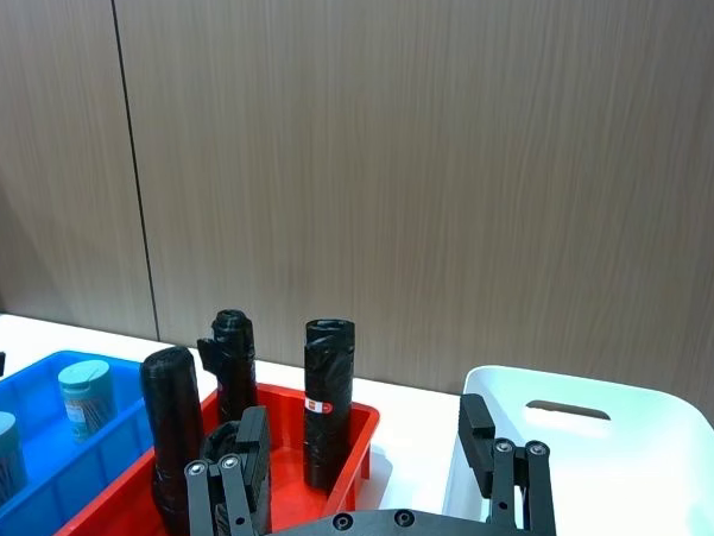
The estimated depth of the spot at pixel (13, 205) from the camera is 738 millimetres.
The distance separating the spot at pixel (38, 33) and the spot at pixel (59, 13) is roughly 48 millimetres.
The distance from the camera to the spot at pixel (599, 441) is 445 millimetres.
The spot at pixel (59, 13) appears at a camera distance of 613 millimetres.
